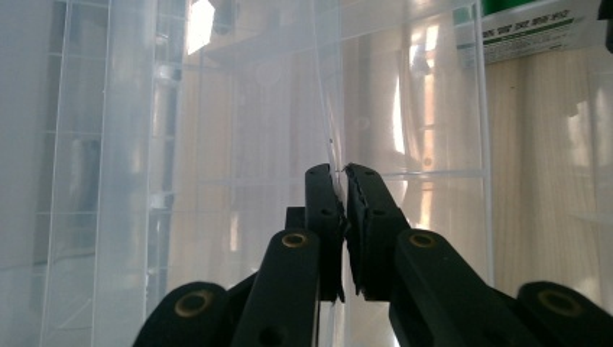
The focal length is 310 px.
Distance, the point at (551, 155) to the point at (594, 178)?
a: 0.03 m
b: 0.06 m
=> a
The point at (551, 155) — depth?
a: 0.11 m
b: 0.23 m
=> b
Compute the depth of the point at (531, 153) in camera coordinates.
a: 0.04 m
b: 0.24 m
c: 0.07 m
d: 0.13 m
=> b
